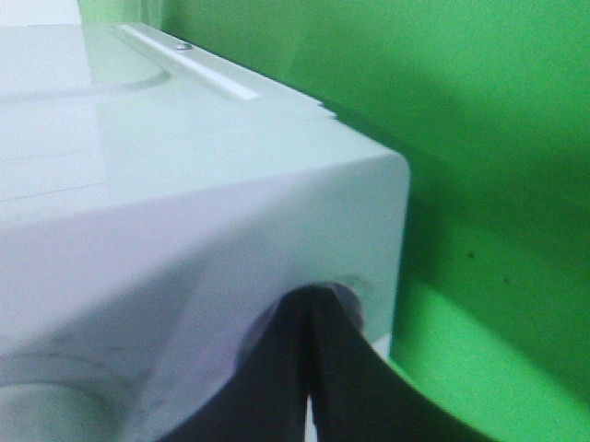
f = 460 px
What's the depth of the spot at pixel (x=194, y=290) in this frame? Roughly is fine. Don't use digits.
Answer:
Nine centimetres.
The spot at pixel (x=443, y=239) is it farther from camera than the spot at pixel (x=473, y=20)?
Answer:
Yes.
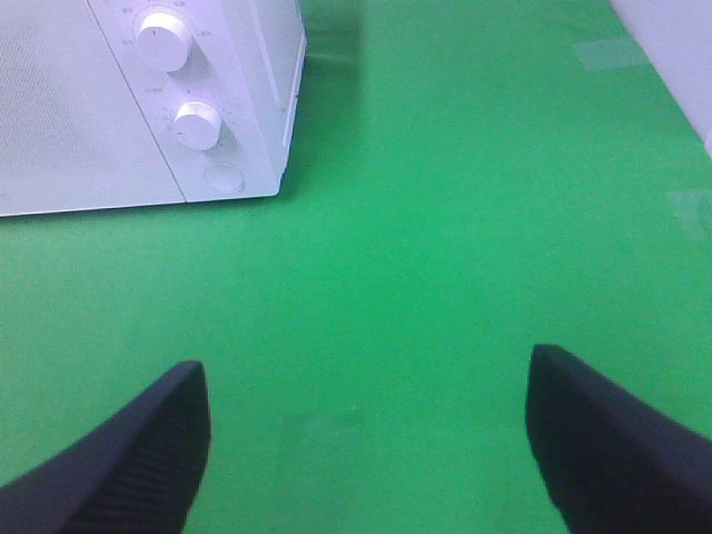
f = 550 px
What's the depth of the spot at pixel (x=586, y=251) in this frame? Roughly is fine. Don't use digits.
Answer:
Forty-seven centimetres.
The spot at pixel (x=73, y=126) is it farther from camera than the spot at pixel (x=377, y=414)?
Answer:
Yes.
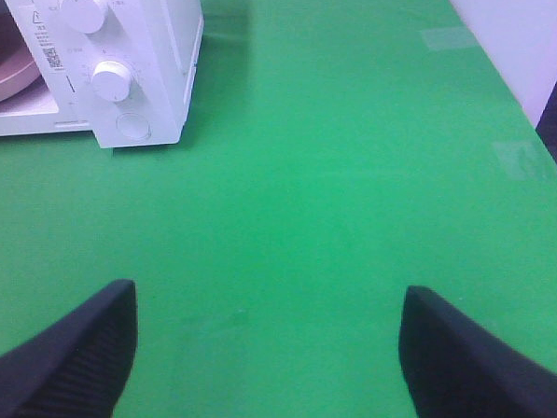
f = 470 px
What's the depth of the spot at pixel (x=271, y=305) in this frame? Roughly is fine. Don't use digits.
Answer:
Thirty-nine centimetres.
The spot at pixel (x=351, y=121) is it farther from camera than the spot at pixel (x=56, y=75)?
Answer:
Yes.
